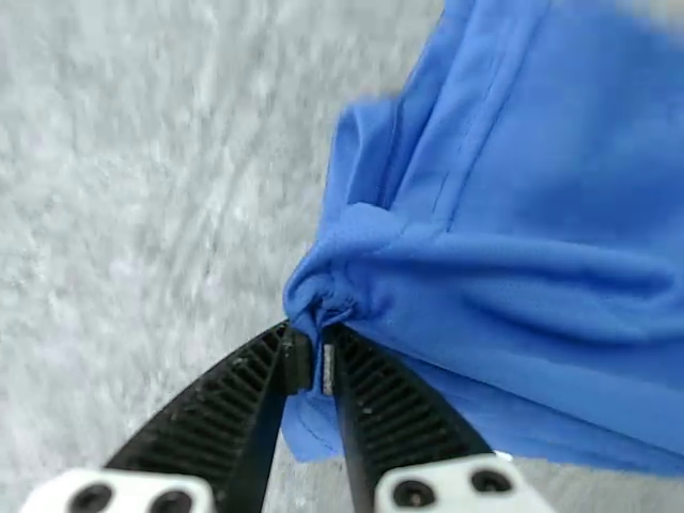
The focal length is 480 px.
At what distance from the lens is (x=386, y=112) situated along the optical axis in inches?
5.32

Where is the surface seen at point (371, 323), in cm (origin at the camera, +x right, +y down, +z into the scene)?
(1.2, 2.2, 14.4)

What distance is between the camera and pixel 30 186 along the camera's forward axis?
6.21 inches

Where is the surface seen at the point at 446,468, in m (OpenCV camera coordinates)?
(0.018, 0.034, 0.076)

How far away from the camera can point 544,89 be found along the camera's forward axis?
13.2 centimetres

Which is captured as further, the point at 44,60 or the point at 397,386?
the point at 44,60

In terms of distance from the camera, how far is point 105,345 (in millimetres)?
174

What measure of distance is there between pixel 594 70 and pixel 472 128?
1.36 inches

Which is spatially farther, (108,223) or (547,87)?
(108,223)

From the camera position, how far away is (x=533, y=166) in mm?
135

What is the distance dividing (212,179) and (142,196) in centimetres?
2.4

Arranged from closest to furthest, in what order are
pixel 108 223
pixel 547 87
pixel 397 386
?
pixel 397 386 < pixel 547 87 < pixel 108 223

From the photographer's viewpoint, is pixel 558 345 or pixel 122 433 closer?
pixel 558 345

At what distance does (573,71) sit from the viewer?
0.427ft

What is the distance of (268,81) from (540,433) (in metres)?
0.140

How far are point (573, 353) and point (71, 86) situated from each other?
0.172m

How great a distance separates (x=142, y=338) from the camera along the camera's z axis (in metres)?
0.173

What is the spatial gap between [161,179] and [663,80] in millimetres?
147

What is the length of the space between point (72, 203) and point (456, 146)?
122 mm

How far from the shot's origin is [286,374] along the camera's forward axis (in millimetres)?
120

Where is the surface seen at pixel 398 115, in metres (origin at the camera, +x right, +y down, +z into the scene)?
(0.019, -0.038, 0.138)

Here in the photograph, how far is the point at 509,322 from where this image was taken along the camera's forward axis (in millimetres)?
145

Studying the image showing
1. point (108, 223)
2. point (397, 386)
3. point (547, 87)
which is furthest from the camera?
point (108, 223)
